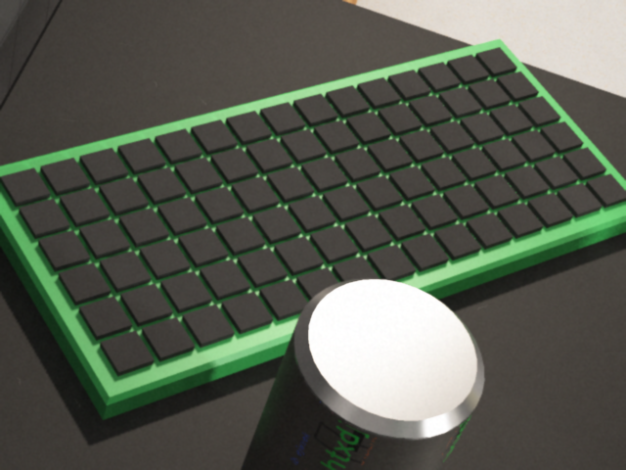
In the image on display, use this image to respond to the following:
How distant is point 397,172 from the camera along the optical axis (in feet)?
2.36

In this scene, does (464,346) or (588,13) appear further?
(588,13)

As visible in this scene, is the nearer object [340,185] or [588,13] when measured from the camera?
[340,185]

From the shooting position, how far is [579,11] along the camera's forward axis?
2075mm

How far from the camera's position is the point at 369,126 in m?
0.74

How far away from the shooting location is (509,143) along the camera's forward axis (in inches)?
29.65

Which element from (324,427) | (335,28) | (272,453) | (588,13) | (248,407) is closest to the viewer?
(324,427)

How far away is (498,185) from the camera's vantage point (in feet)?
2.40

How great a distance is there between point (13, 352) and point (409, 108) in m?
0.24

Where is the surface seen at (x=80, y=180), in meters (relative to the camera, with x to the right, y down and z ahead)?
(-0.101, -0.024, 0.668)

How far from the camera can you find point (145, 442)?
1.994 ft

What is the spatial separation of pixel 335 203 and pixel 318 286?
0.05 metres

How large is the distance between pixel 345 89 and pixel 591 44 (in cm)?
134.2

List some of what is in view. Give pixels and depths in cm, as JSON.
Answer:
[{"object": "keyboard", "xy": [295, 214], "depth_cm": 68.7}]

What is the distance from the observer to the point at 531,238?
717 mm

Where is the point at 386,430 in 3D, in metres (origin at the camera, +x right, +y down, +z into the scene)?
(0.024, 0.062, 0.490)

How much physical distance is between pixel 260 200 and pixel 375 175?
0.06 m

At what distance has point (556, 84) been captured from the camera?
0.82 m
